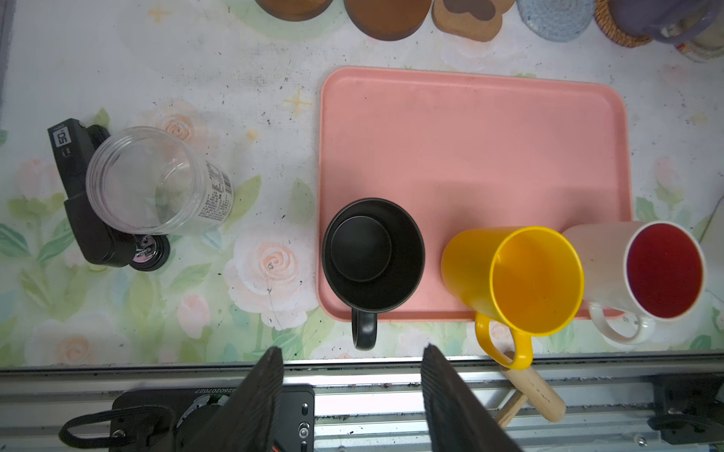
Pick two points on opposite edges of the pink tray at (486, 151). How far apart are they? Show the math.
Real span ≈ 38.6 cm
Opposite edges: (319, 193), (631, 200)
Span in the image = √((631 - 319)² + (200 - 193)²) = 312 px
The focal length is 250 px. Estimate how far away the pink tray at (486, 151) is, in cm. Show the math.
Distance from the camera = focal length × real span / span in the image = 250 × 38.6 / 312 = 30.9 cm
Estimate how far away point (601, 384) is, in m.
0.298
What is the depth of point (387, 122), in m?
0.304
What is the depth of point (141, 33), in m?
0.291
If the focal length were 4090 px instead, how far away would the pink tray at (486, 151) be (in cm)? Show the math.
Distance from the camera = focal length × real span / span in the image = 4090 × 38.6 / 312 = 506.0 cm
